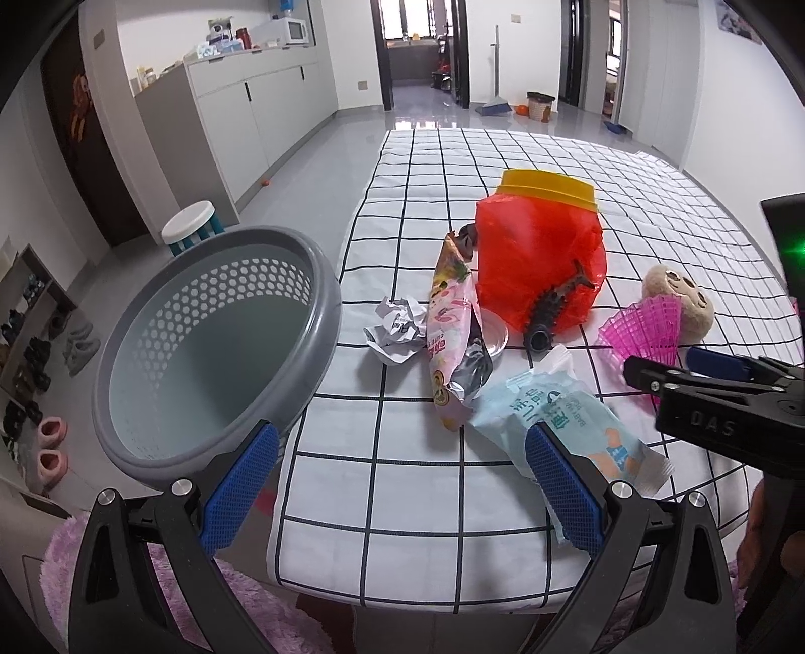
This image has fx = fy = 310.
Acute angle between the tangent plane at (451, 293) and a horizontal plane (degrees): 35
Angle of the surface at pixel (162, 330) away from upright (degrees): 6
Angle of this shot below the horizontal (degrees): 51
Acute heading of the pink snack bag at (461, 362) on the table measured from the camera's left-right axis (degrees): 88
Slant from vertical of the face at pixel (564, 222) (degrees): 28
